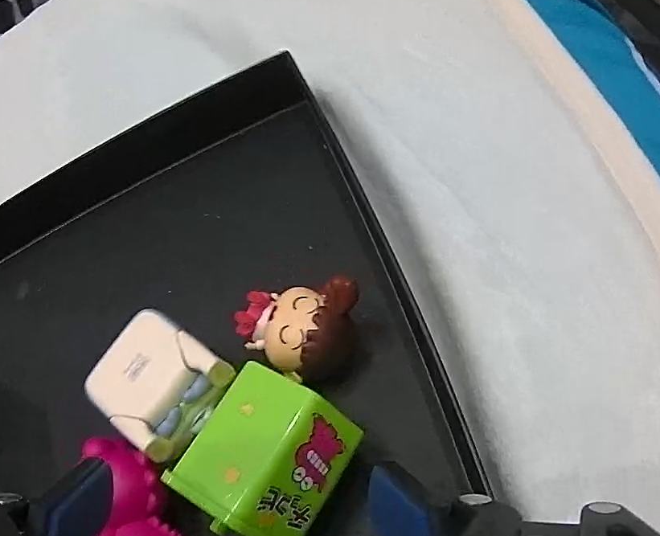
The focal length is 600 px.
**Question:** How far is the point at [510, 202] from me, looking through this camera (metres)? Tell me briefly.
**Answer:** Approximately 0.236 m.

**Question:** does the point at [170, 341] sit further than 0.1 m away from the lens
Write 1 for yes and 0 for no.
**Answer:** 1

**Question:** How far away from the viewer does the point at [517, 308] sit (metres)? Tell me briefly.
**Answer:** Roughly 0.212 m.

